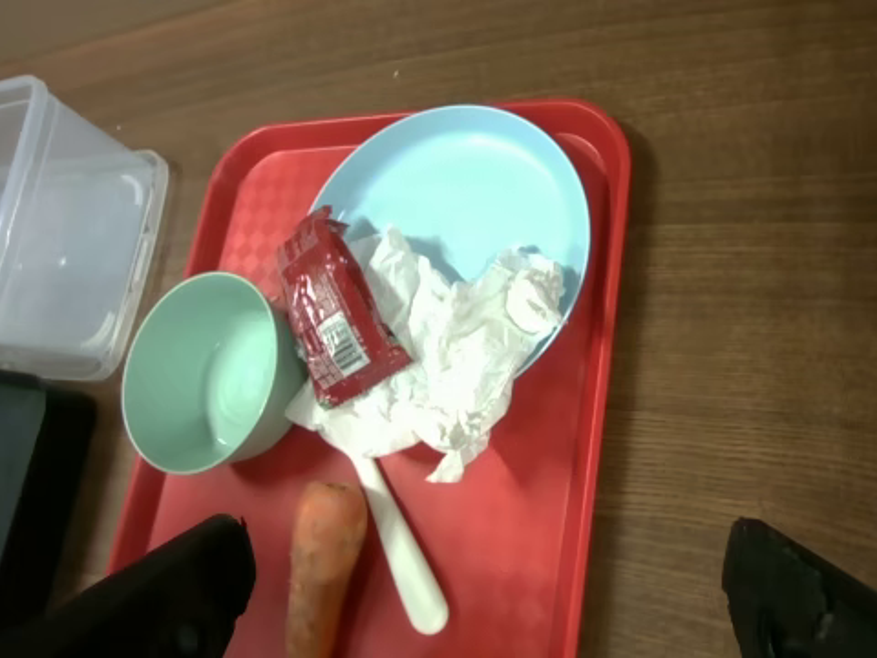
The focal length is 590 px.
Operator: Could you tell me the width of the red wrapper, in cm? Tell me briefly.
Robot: That'd be about 4.9 centimetres.
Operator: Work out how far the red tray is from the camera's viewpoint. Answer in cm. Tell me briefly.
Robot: The depth is 30.4 centimetres.
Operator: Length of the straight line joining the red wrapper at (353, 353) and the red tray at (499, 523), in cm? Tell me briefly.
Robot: About 11.7 centimetres.
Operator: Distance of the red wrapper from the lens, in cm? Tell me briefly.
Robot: That's 31.6 centimetres.
